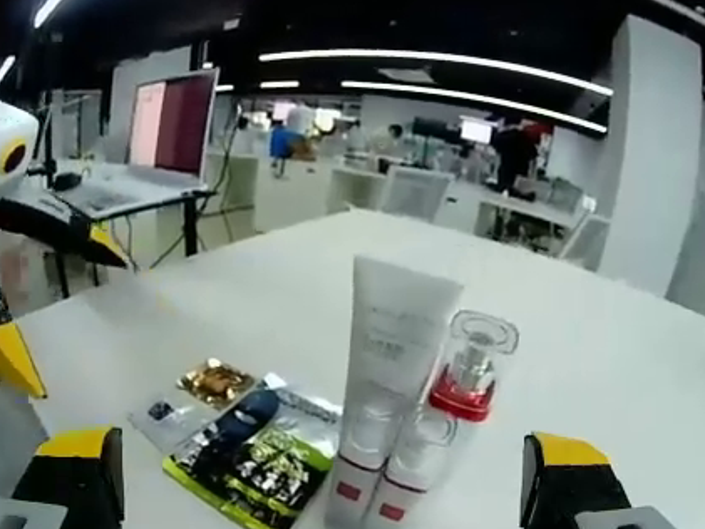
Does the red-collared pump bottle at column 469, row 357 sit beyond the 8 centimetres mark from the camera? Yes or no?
yes
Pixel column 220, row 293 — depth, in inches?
20.9 inches
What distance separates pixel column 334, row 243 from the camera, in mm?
853 millimetres
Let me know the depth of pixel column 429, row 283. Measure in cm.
18.2 centimetres
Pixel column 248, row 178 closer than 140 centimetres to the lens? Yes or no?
no
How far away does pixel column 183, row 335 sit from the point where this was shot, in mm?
407 millimetres
